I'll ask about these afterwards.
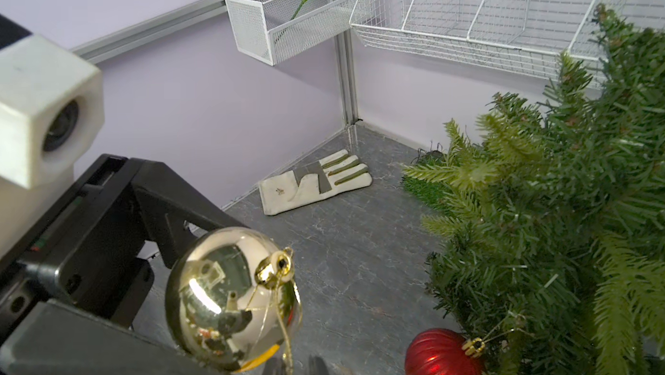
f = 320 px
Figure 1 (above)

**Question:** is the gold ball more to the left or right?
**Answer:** left

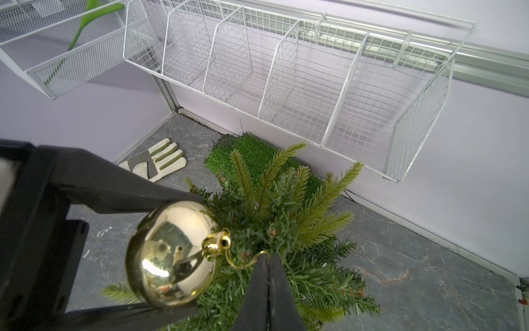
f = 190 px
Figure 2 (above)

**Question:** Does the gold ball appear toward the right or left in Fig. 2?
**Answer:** left

